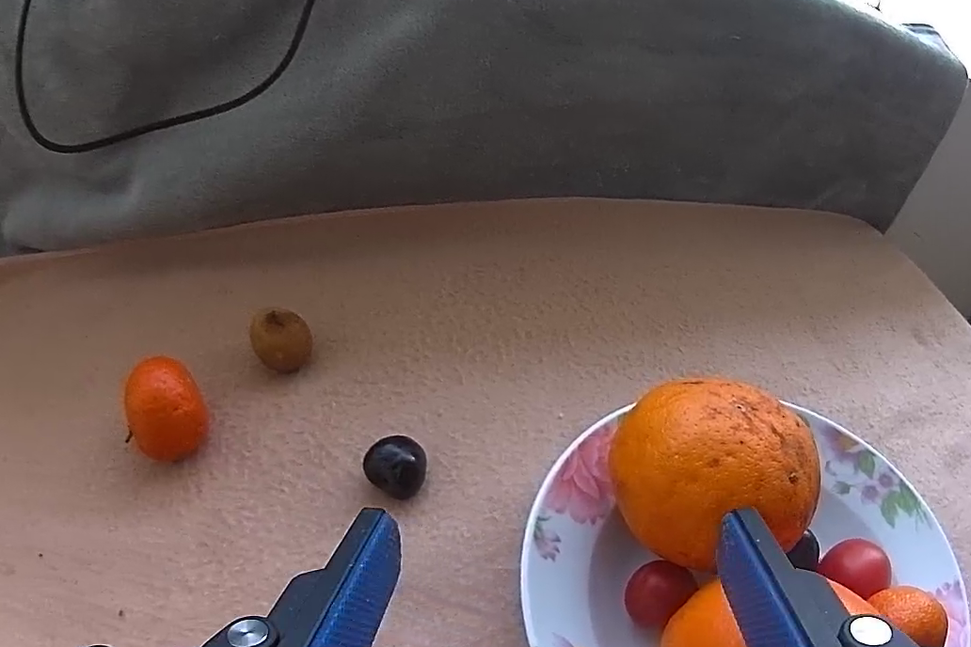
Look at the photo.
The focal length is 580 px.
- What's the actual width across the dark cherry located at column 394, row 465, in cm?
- 2.4 cm.
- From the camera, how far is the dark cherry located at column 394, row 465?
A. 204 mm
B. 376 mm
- A
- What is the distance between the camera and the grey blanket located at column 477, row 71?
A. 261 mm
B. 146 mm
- A
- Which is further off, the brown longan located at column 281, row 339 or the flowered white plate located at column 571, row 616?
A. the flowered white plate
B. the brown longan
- B
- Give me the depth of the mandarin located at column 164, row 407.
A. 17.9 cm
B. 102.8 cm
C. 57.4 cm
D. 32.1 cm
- A
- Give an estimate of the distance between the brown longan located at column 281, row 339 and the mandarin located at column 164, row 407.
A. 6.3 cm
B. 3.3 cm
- A
